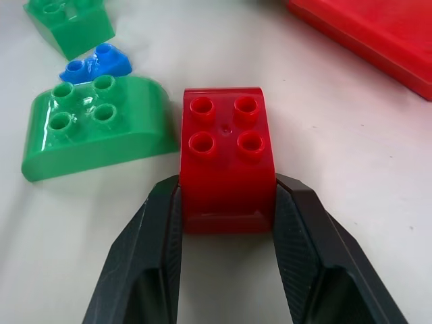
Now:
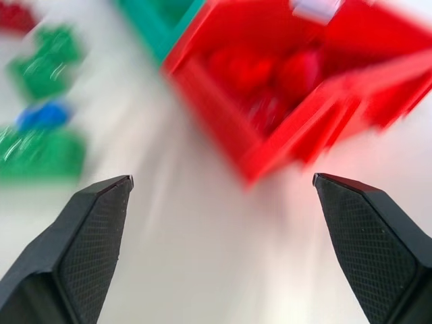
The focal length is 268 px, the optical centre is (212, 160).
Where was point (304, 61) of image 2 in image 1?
out of view
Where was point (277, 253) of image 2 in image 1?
out of view
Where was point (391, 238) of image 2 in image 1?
on the gripper
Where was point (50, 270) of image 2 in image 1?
on the gripper
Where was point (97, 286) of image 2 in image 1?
on the gripper
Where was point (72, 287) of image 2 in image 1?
on the gripper
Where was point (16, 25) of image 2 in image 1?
out of view
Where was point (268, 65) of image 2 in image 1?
out of view
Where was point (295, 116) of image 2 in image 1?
out of view
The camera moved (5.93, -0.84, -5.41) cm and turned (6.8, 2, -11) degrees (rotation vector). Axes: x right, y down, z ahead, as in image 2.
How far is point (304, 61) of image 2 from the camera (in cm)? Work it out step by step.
Match in image 1: out of view, so can't triangulate
Estimated depth ≈ 19.0 cm
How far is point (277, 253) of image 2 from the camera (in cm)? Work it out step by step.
Match in image 1: out of view, so can't triangulate
Estimated depth ≈ 13.8 cm
